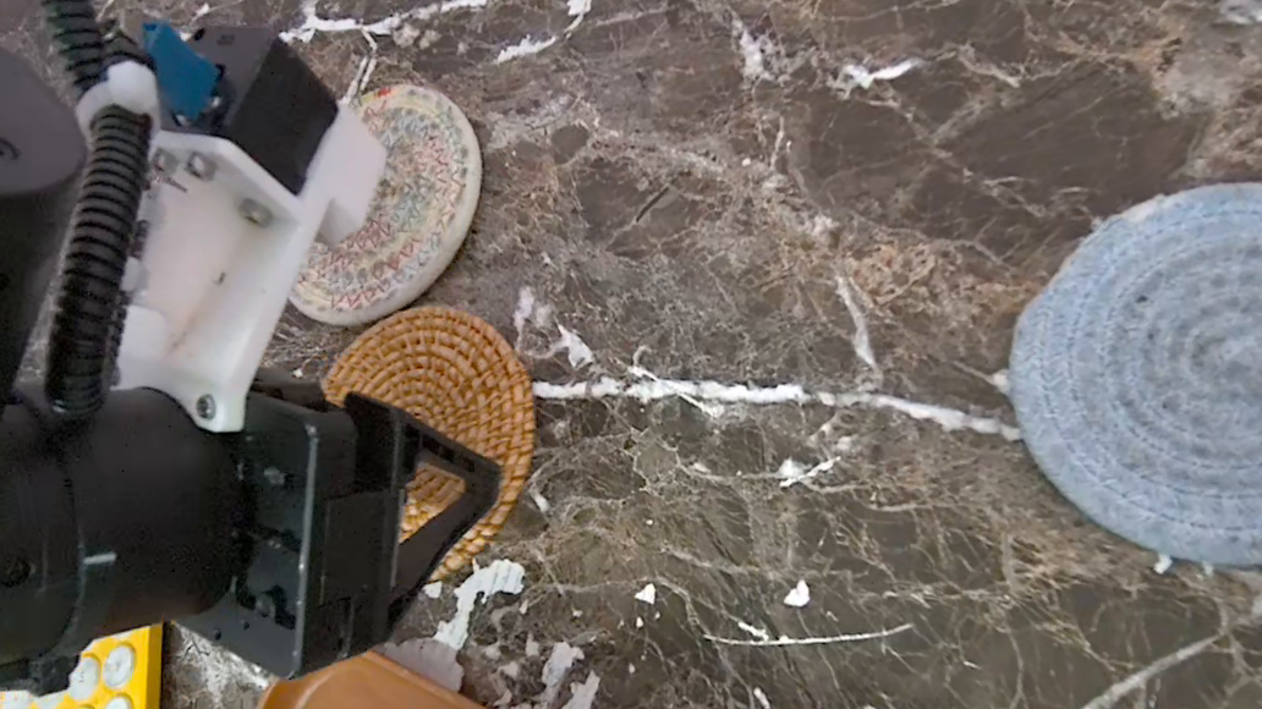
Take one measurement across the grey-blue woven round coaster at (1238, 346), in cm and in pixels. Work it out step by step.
Actual size: about 10.5 cm
Opposite edges: (1236, 185), (1236, 564)
Size in pixels = 564 - 185 = 379 px
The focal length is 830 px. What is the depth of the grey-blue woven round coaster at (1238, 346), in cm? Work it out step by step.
Distance from the camera = focal length * actual size / size in pixels = 830 * 10.5 / 379 = 23.0 cm
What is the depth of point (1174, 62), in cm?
26.1
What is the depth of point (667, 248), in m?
0.308
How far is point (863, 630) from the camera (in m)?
0.256
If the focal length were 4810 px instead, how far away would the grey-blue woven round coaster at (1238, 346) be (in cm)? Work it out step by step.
Distance from the camera = focal length * actual size / size in pixels = 4810 * 10.5 / 379 = 133.3 cm
